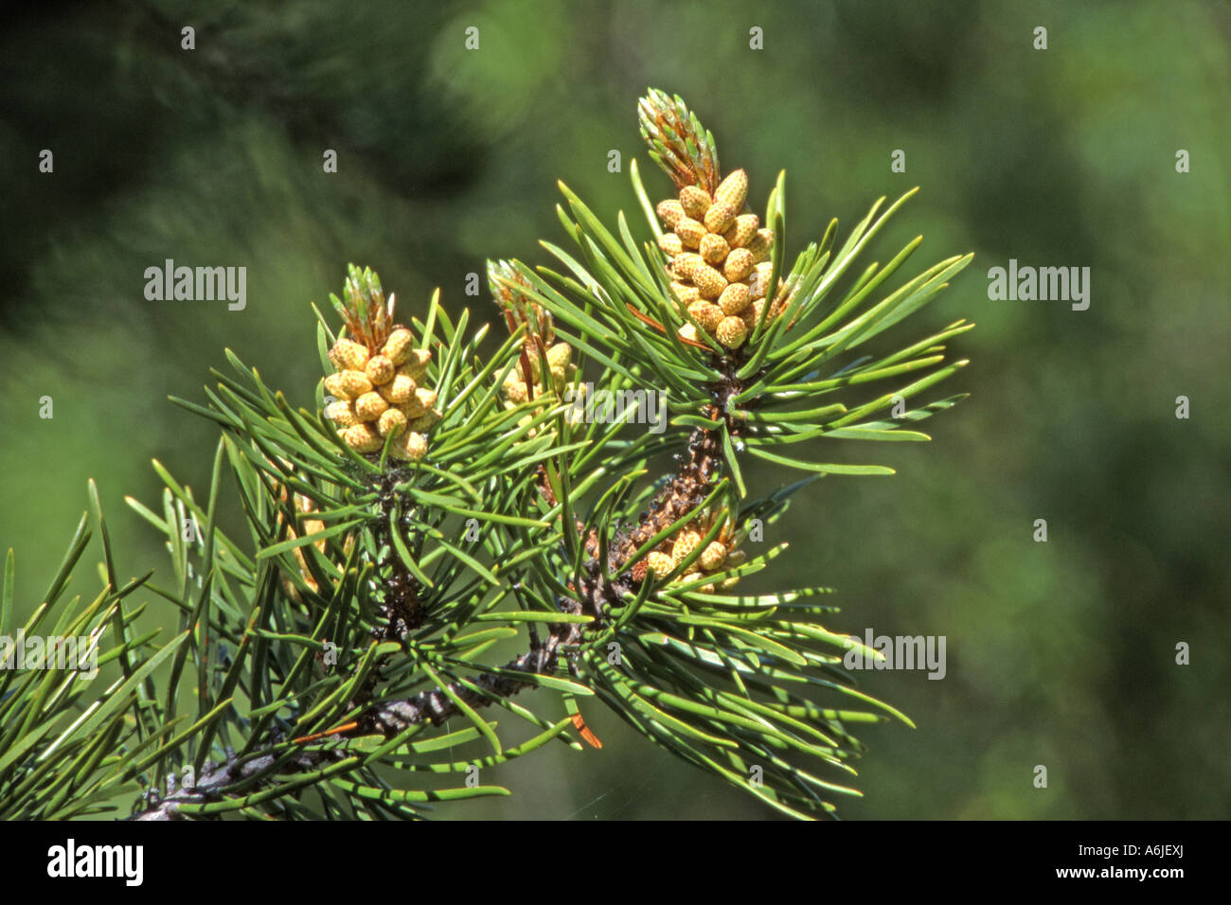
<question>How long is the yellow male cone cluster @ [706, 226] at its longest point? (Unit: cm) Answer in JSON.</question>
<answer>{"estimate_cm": 4.9}</answer>
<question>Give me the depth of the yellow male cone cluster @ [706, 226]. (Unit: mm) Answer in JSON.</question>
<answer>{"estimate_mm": 293}</answer>
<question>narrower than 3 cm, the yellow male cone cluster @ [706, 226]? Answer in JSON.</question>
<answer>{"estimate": true}</answer>
